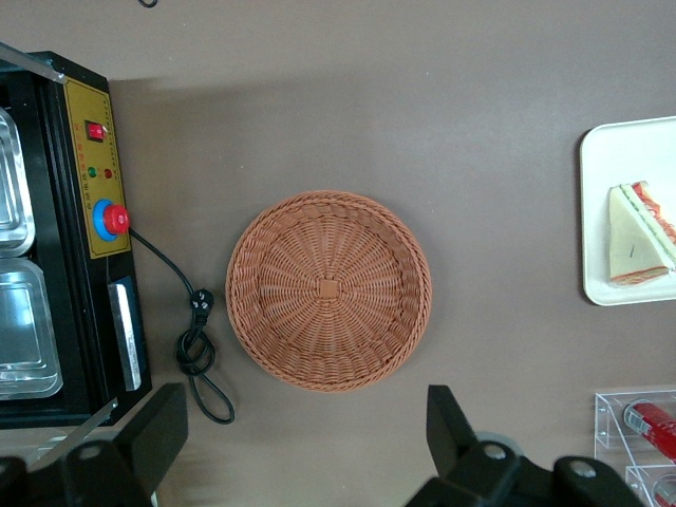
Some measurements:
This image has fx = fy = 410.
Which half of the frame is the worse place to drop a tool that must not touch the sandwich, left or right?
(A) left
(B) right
B
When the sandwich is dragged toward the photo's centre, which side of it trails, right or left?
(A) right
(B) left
A
